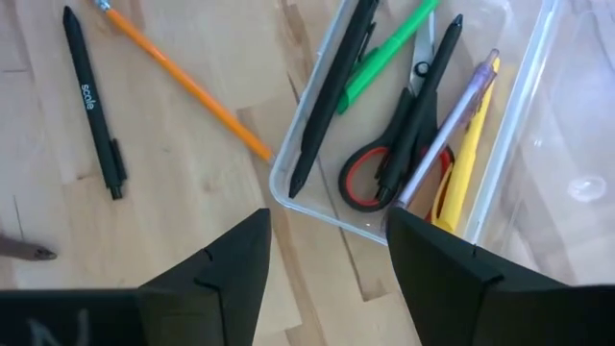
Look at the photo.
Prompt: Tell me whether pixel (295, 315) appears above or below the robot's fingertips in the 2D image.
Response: below

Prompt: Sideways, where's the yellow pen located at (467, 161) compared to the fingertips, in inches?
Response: 3.7 inches right

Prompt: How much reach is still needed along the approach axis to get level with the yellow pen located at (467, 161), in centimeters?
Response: about 9.8 centimeters

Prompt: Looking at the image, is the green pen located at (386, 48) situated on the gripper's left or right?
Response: right

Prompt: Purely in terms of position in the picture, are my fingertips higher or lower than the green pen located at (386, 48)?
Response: lower

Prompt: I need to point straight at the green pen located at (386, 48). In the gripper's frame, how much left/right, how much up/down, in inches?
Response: 1.8 inches right; 2.4 inches up

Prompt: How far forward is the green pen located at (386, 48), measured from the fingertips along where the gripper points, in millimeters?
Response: about 142 millimeters

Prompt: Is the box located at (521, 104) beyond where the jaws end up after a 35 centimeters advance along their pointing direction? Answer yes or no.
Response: no

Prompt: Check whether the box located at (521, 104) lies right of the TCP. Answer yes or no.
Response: yes

